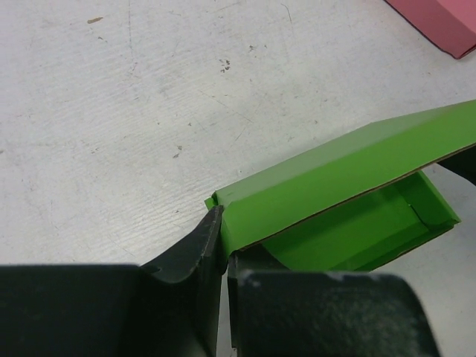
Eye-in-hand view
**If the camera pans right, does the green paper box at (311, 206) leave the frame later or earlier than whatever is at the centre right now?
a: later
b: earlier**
a: later

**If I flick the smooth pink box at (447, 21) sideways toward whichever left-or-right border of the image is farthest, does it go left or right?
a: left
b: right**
a: left

